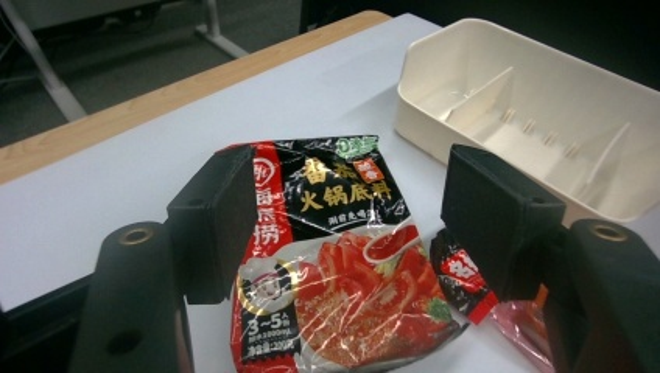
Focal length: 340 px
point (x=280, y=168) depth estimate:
282 millimetres
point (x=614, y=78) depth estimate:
314 millimetres
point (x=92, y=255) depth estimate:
249 millimetres
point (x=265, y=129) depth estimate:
361 millimetres
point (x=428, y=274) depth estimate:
230 millimetres
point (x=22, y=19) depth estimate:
1195 millimetres
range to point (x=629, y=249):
63 millimetres
